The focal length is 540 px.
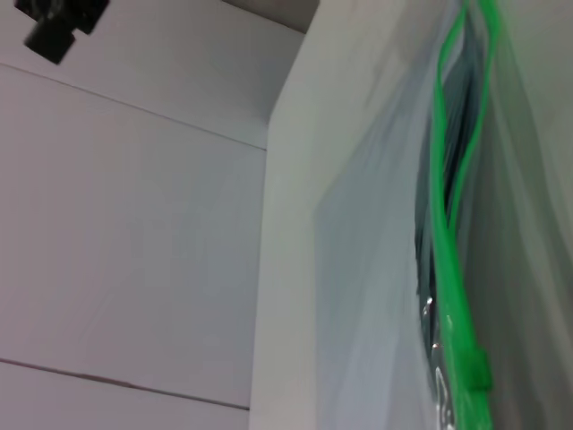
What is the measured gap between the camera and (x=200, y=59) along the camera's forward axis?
2.704 feet

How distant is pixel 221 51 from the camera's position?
33.50 inches

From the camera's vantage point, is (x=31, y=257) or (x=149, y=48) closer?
(x=31, y=257)

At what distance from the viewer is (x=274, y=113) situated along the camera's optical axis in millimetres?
831

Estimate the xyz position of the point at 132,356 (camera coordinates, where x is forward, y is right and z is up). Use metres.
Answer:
(0.565, -0.153, -0.144)

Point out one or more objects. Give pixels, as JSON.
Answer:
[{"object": "zipper", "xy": [445, 225]}, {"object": "small green slider", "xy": [474, 367]}]

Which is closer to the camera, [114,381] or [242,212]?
[114,381]

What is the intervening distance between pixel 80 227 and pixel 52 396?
0.187 m

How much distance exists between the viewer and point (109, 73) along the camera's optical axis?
0.743 meters

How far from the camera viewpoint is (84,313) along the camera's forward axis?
570 millimetres

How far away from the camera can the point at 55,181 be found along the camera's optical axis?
0.635 meters

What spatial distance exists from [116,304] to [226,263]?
0.140 m

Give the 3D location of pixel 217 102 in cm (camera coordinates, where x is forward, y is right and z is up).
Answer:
(79.5, -9.2, 16.7)

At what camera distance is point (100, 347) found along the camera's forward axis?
21.99 inches

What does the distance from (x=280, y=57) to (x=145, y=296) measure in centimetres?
48.2

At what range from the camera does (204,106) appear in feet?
2.566

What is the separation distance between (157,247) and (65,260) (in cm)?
10.0

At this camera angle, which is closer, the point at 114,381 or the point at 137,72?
the point at 114,381
